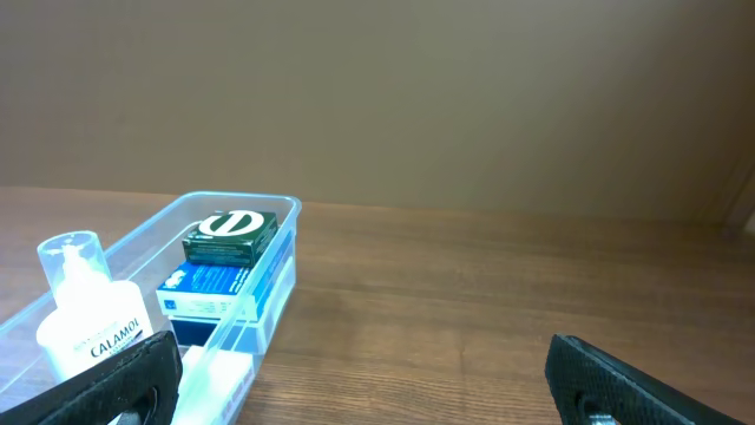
Mirror this picture across its vertical midline: is the green box seen at (x=229, y=240) now left or right of centre?
[A] left [B] right
[B]
If a curtain were drawn across the photo starting from the left edge, would the green box seen at (x=229, y=240) be hidden before the centre is?
[A] yes [B] no
[A]
